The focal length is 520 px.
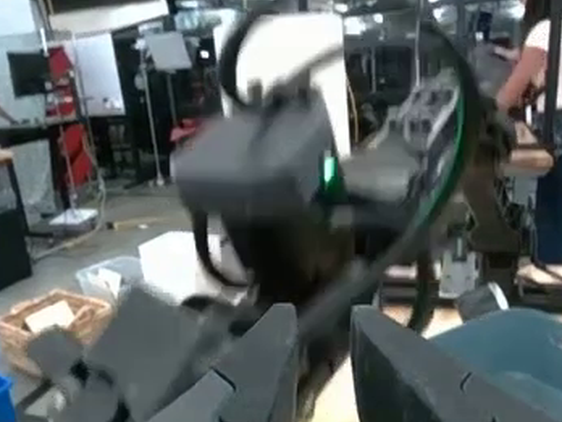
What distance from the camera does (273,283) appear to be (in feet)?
0.75

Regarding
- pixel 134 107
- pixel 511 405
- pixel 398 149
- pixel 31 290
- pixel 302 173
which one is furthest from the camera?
pixel 134 107

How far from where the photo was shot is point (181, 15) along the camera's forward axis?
5136mm

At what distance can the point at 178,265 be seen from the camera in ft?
9.15

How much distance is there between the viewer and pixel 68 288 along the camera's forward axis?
3.30m

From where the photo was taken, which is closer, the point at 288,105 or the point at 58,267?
the point at 288,105

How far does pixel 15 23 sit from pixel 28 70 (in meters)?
1.19

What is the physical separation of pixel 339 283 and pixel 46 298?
8.724 feet

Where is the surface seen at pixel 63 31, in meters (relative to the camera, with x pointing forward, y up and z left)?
(5.194, 1.755, 2.134)

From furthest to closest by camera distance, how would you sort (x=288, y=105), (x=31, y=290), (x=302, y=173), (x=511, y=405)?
(x=31, y=290), (x=288, y=105), (x=302, y=173), (x=511, y=405)

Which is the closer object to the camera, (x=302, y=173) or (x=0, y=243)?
(x=302, y=173)

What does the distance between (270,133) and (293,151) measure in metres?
0.02

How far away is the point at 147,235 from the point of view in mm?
4293

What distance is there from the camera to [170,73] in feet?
16.91

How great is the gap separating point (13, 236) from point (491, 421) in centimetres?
389.5

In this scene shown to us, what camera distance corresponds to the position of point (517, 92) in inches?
88.13

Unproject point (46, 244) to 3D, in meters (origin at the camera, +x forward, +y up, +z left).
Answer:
(4.122, -0.272, 1.867)

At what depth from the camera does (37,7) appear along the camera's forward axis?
5.17m

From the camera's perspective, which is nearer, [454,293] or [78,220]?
[454,293]

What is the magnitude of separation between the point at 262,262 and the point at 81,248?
419.1 cm

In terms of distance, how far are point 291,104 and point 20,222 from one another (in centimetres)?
375.8

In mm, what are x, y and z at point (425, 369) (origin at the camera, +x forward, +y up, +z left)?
(73, -22, -20)

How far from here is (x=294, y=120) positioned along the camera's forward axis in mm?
218
